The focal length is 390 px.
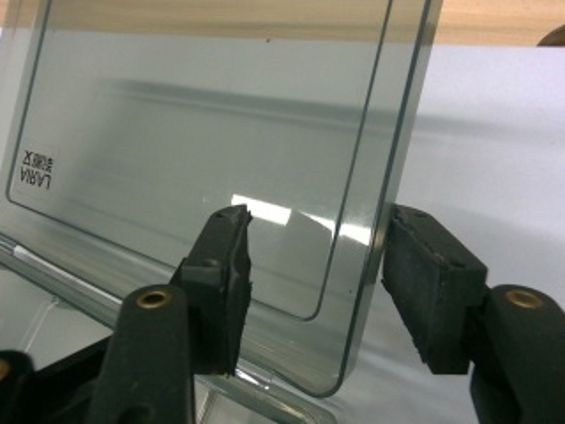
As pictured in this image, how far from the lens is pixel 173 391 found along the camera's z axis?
5.0 centimetres

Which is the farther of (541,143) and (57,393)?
(541,143)

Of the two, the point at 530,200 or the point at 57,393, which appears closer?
the point at 57,393

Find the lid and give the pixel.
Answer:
(203, 133)

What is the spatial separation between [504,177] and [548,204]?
1.6 cm

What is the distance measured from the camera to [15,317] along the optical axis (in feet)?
0.554

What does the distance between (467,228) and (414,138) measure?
0.041 m

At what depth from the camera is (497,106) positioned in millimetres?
143

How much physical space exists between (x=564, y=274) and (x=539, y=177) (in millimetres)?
33

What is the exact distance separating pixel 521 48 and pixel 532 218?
0.070m

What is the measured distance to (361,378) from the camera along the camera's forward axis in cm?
12.7

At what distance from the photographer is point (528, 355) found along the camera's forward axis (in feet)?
0.174

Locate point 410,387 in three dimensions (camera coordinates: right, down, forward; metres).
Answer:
(0.041, 0.056, 0.121)

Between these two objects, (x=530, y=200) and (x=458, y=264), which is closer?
(x=458, y=264)

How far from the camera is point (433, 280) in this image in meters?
0.072

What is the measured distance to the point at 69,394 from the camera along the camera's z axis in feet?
0.206

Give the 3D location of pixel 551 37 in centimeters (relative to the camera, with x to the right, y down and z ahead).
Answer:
(12.1, -7.8, 17.0)

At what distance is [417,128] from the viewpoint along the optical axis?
15.2 centimetres
